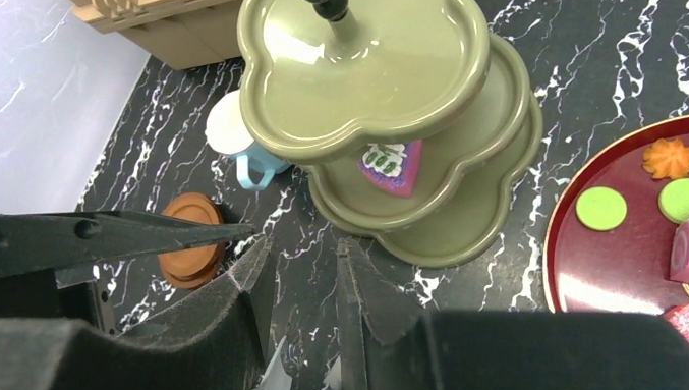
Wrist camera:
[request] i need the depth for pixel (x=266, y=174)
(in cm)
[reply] 56.5
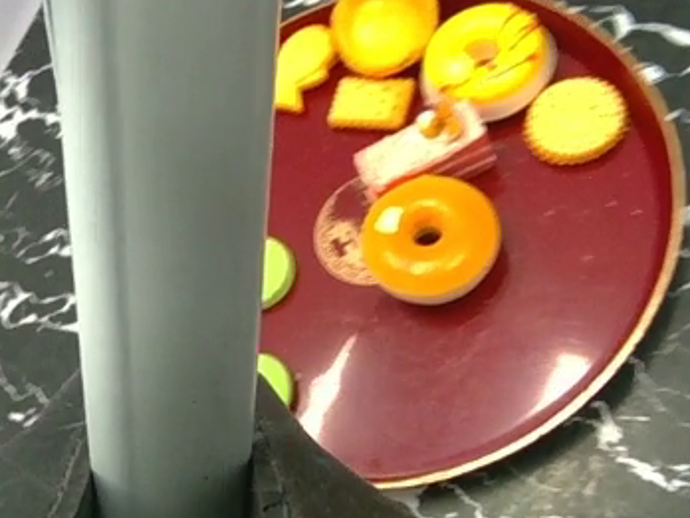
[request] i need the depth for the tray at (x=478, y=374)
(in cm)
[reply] 44.1
